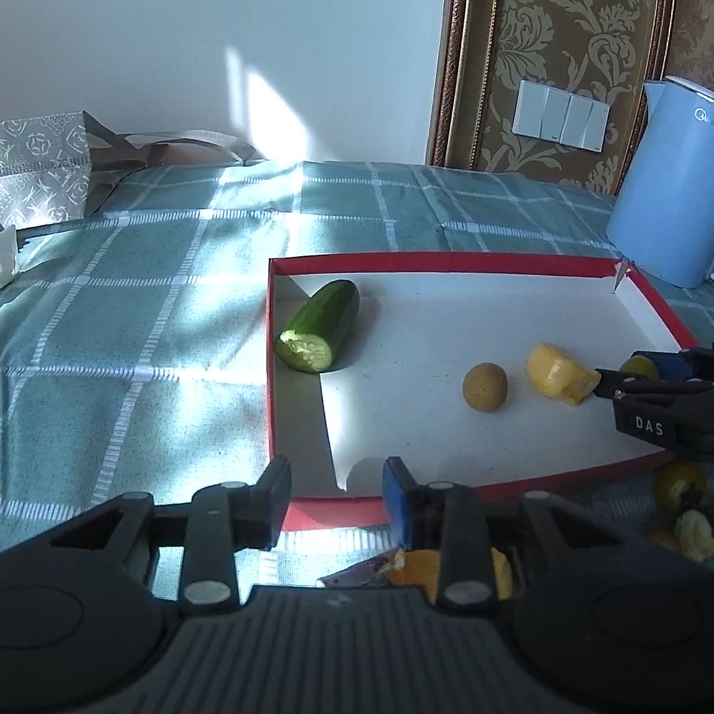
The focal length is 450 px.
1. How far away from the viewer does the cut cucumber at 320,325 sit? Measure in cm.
about 25.6 cm
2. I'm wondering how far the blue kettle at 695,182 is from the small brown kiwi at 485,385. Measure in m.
about 0.389 m
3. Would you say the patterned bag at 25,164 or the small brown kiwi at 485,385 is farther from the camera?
the patterned bag
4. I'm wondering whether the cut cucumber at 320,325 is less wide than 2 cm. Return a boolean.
false
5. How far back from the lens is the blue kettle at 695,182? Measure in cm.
about 33.9 cm
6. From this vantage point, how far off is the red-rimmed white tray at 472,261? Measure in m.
about 0.327 m
